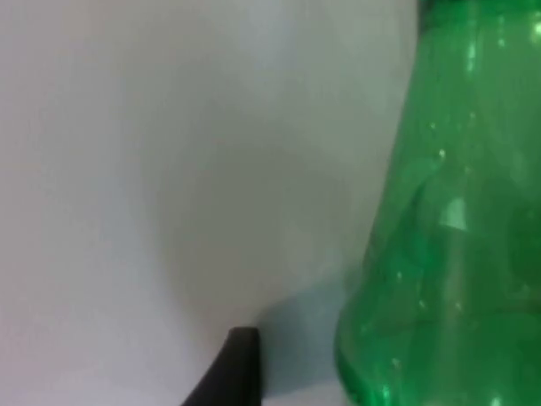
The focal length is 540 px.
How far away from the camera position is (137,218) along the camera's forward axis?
0.367ft

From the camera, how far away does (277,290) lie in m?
0.117

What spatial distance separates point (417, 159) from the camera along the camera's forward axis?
10.9 centimetres

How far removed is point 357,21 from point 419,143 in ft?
0.088

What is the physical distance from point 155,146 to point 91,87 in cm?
1.6

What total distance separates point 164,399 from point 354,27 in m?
0.088

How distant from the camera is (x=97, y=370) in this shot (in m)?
0.118

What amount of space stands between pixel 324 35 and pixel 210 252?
1.96 inches

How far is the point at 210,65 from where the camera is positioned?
10.8 cm

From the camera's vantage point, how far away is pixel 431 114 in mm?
107

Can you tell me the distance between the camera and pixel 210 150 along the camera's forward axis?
0.363 ft

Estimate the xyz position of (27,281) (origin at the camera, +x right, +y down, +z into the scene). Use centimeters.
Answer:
(-5.0, 1.6, 11.3)

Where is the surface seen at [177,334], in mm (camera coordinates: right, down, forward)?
(-20, 28, 117)

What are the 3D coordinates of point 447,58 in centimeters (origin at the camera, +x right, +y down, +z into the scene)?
(3.4, -2.8, 10.5)

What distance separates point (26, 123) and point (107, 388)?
5.8 centimetres

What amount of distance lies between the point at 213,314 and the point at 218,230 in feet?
0.062

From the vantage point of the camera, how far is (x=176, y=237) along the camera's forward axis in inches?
4.46

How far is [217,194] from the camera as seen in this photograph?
0.112 m
